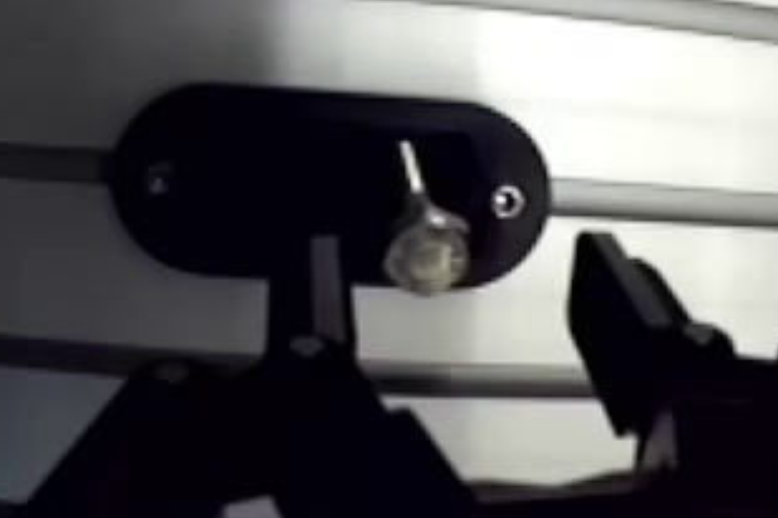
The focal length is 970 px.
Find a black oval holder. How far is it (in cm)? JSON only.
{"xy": [255, 167], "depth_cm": 22.2}
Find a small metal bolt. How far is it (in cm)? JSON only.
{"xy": [509, 199], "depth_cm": 22.9}
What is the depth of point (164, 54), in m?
0.23
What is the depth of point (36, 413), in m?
0.24
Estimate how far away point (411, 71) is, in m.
0.23
